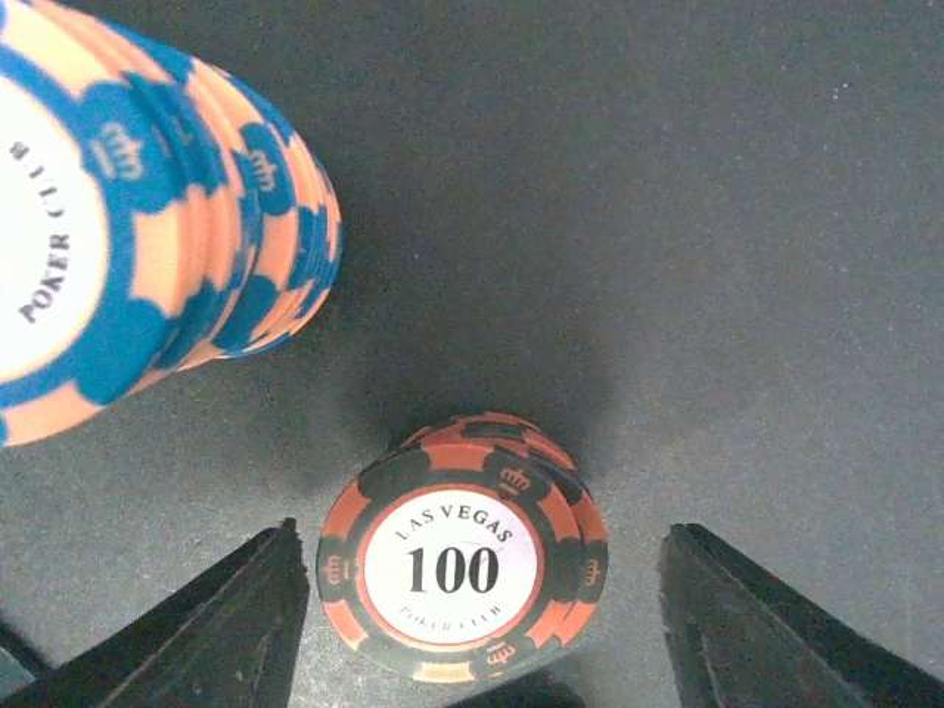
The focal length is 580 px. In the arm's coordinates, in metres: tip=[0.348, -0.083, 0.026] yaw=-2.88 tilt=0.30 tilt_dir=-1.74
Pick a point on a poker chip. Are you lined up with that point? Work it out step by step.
Poker chip: at (463, 556)
Where the gripper would land: (482, 556)
Offset right in the image ≈ -0.004 m
Offset up in the image ≈ 0.005 m
Image right, in the arm's axes = (cos(yaw), sin(yaw)) = (cos(-2.88), sin(-2.88)) = (-0.966, -0.259)
Image up, in the arm's axes = (-sin(yaw), cos(yaw)) = (0.259, -0.966)
Move = offset right × image right + offset up × image up = -0.004 × (-0.966, -0.259) + 0.005 × (0.259, -0.966) = (0.005, -0.004) m
Goal = tip + move = (0.348, -0.083) + (0.005, -0.004) = (0.353, -0.087) m
Length of the move = √(0.005² + (-0.004)²) = 0.006 m
Lined up (within 0.02 m)? 0.006 < 0.02, so yes
